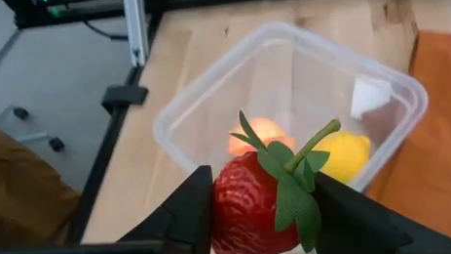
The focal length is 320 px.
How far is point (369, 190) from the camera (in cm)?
25.8
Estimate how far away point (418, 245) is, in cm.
5.9
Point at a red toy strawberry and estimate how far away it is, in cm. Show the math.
Location: (266, 212)
Endpoints: (218, 176), (311, 195)
Size in the image = √((311 − 218)² + (195 − 176)²) = 95 px
Physical size ≈ 2.8 cm
Distance from the camera = focal length × physical size / size in the image = 320 × 2.8 / 95 = 9.4 cm
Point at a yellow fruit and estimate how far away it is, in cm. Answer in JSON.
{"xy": [347, 146], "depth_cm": 25.3}
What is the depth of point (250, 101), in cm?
35.2
